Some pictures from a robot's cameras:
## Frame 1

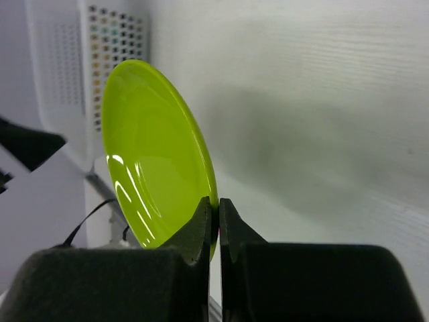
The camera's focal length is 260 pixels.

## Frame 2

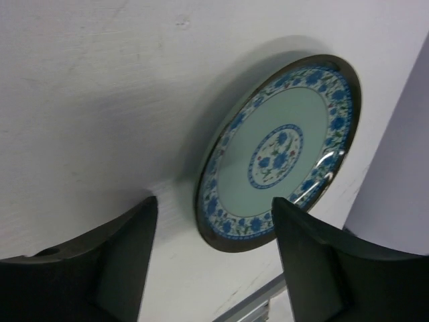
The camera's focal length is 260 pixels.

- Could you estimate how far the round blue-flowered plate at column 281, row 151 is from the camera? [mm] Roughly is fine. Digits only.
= 191
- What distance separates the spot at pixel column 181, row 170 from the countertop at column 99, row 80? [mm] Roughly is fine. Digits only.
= 64
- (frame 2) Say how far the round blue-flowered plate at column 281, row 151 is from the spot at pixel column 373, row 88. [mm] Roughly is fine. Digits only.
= 116
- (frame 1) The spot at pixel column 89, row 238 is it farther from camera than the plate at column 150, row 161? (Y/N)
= Y
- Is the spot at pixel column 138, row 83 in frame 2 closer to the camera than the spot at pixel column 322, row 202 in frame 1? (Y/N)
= Y
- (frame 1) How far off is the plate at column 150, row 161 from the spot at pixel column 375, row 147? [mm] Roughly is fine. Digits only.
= 170
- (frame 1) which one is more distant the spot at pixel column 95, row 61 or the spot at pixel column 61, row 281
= spot at pixel column 95, row 61
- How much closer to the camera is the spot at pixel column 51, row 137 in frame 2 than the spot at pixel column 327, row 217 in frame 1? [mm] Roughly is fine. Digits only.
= 118
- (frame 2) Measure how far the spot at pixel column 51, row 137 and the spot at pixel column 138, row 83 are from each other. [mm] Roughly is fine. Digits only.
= 40
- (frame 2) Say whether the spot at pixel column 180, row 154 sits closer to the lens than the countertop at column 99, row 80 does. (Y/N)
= N
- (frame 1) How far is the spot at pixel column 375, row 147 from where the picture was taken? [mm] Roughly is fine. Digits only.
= 186
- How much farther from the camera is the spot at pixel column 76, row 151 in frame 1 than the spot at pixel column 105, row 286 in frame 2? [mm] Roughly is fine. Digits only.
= 331
